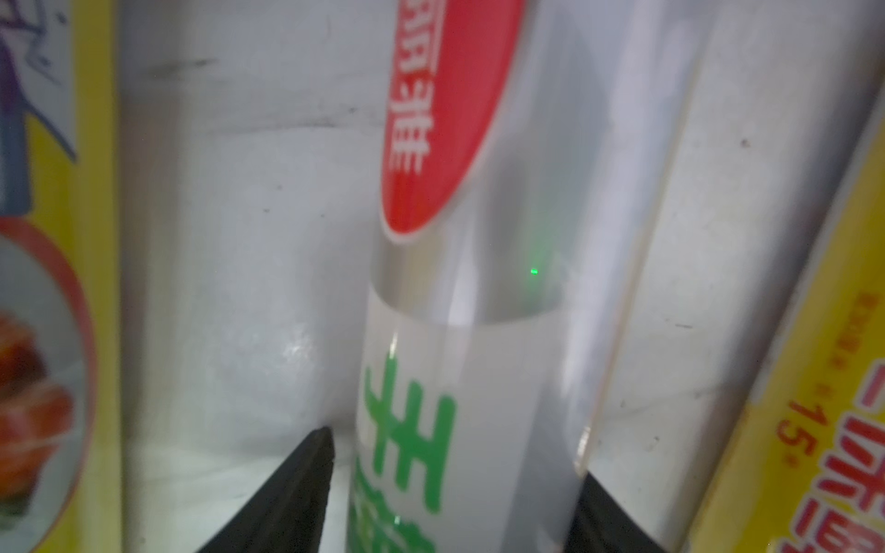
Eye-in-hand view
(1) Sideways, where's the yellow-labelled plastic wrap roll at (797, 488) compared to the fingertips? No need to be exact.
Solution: 10 centimeters to the right.
